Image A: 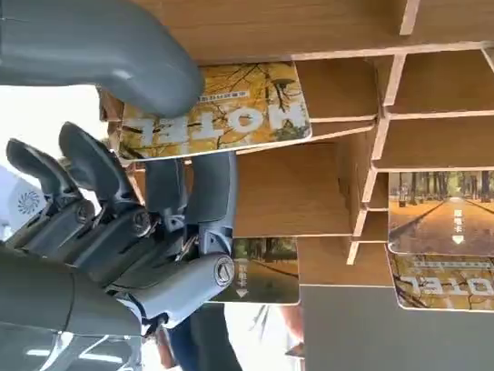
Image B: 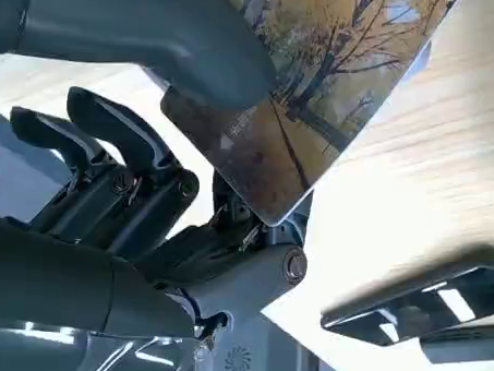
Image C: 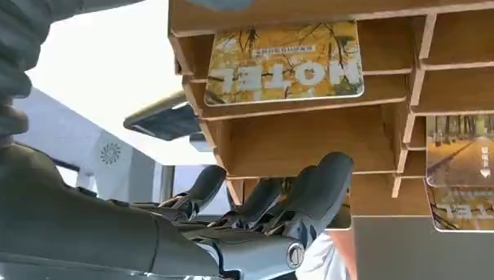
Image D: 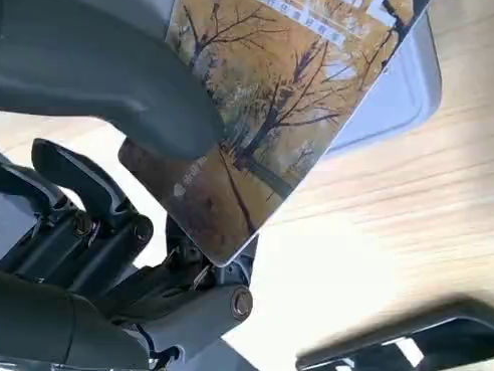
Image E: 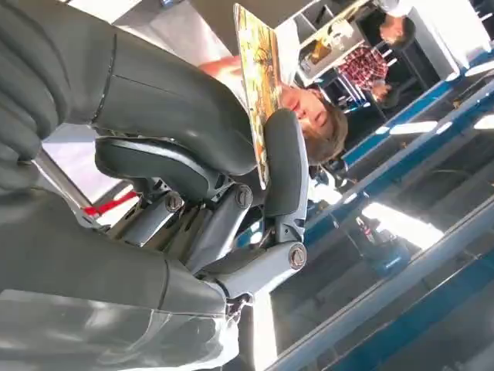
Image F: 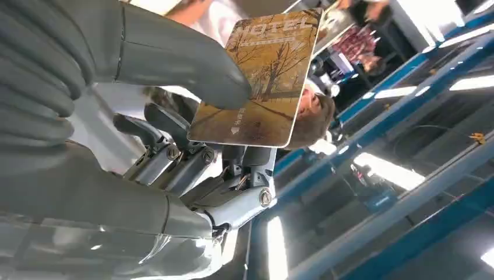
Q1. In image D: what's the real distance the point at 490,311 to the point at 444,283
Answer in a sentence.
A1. They're about 0.041 meters apart.

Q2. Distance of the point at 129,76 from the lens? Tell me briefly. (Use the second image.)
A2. About 0.215 meters from the camera.

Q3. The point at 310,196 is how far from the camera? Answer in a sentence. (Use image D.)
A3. That's 0.210 meters.

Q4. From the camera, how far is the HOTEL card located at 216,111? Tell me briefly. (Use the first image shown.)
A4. Approximately 0.121 meters.

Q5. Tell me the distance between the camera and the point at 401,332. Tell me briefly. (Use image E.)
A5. Looks like 2.224 meters.

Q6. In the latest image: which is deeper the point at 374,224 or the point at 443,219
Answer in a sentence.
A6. I'd go with the point at 374,224.

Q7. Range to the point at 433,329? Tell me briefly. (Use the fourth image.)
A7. Maybe 0.273 meters.

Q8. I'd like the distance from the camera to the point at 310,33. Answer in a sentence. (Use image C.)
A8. Its depth is about 0.132 meters.

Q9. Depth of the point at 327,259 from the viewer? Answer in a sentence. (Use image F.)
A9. The depth is 2.542 meters.

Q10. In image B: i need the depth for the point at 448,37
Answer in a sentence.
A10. I'd say 0.171 meters.

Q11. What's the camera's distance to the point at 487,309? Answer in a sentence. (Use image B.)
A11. The camera is 0.328 meters from the point at 487,309.

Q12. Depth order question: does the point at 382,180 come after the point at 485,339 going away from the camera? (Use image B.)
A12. No.

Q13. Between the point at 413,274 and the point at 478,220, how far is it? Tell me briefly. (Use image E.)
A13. roughly 0.622 meters

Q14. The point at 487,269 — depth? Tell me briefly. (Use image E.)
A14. About 2.108 meters.

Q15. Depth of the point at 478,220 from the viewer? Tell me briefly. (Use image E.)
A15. About 2.318 meters.

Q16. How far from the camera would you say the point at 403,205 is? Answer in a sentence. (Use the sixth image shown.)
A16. The point at 403,205 sits about 2.325 meters away.

